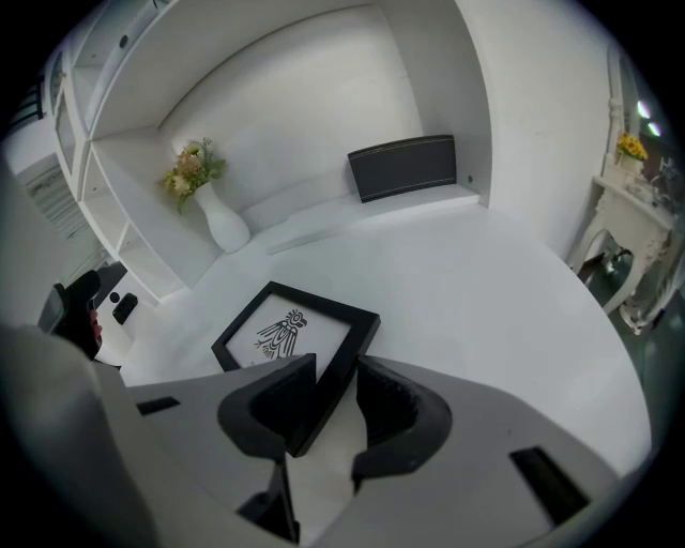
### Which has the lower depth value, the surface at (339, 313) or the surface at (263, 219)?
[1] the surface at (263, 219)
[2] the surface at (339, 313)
2

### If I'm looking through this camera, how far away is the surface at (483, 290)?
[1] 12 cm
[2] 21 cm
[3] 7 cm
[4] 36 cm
1

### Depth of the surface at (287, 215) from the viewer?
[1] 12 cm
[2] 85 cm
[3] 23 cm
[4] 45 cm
4

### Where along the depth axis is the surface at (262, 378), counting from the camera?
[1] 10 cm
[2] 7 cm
2

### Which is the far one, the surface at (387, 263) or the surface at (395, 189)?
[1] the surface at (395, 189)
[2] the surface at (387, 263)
1

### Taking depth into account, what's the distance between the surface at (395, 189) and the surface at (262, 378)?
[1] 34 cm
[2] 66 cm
1

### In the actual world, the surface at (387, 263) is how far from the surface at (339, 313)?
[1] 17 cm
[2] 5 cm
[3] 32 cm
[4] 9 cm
4

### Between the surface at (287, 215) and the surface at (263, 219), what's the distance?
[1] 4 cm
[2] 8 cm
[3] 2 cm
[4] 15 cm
2

